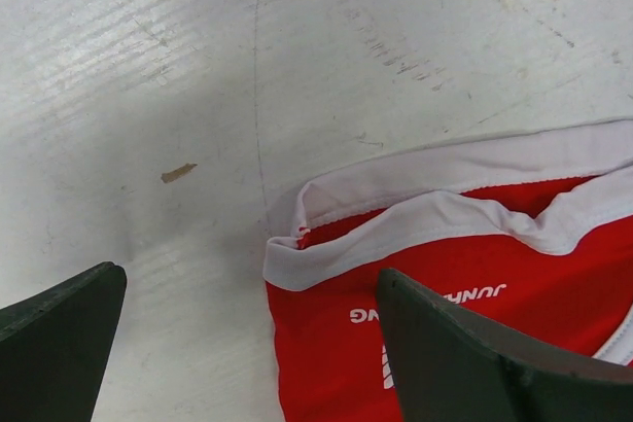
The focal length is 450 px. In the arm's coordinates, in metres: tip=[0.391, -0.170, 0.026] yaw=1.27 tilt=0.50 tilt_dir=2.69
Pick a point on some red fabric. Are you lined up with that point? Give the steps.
Red fabric: pixel (564, 299)
Going straight down, the gripper lands at: (246, 255)
Gap right in the picture ≈ 0.125 m
Gap up in the picture ≈ -0.020 m
Picture right, in the arm's axes = (cos(yaw), sin(yaw)) = (cos(1.27), sin(1.27)) = (0.296, 0.955)
Picture up, in the arm's axes = (-sin(yaw), cos(yaw)) = (-0.955, 0.296)
Move = gap right × picture right + gap up × picture up = 0.125 × (0.296, 0.955) + (-0.020) × (-0.955, 0.296) = (0.056, 0.113) m
New position = tip + move = (0.391, -0.170) + (0.056, 0.113) = (0.447, -0.057) m
Distance to move = √(0.056² + 0.113²) = 0.126 m
Lined up (within 0.02 m)? 0.126 ≥ 0.02, so no
